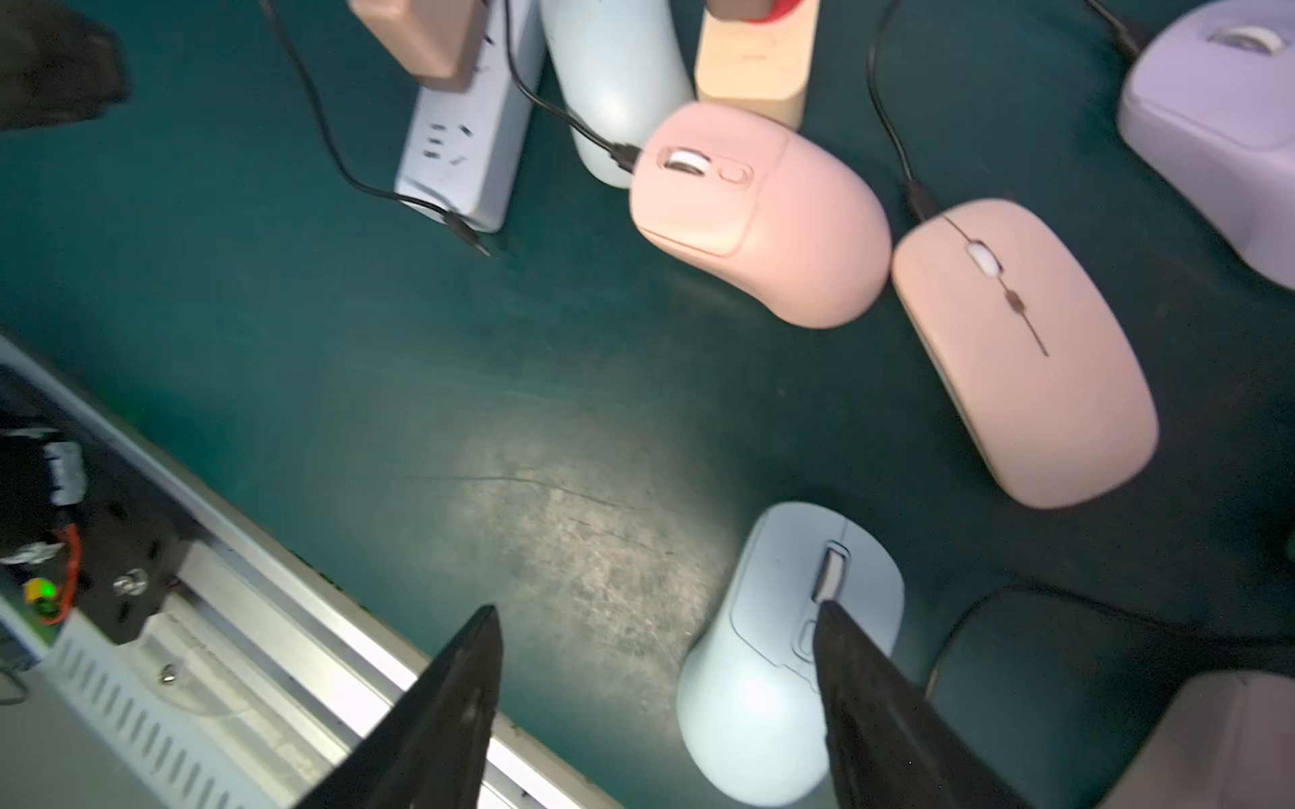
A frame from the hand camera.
Prompt: I need the length of the pink mouse at (744, 200). I need it in inches. Tell me briefly.
Response: It comes to about 4.4 inches.

Prompt: Please compute the straight-line distance between the white plastic power strip at (465, 139) and the pink mouse at (744, 200). I need it in inches. Tell me briefly.
Response: Estimated: 5.4 inches.

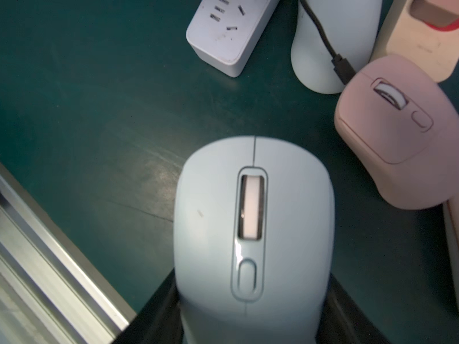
Prompt: I need the length of the wireless mouse at (399, 124). I need it in inches. Tell me briefly.
Response: It comes to about 3.9 inches.

Prompt: Please compute the straight-line distance between the white charger block at (227, 25) and the wireless mouse at (399, 124). I need it in inches. Tell me briefly.
Response: Estimated: 5.3 inches.

